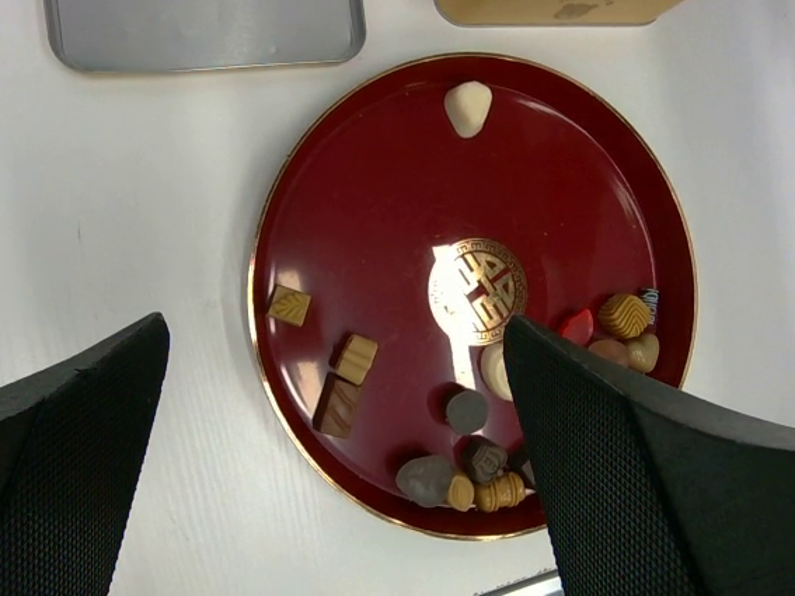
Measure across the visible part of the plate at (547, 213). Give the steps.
True size: about 29.7 cm
Edge pixels: (302, 454), (625, 122)
Apparent size = sqrt((625 - 302)^2 + (454 - 122)^2) = 463 px
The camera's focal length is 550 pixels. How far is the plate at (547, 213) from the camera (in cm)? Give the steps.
Distance from the camera = focal length * true size / apparent size = 550 * 29.7 / 463 = 35.3 cm
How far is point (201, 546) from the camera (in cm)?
31.9
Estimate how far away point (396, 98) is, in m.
0.353
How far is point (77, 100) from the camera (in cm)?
31.6
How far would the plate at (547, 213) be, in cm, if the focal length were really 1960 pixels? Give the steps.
Distance from the camera = focal length * true size / apparent size = 1960 * 29.7 / 463 = 125.7 cm
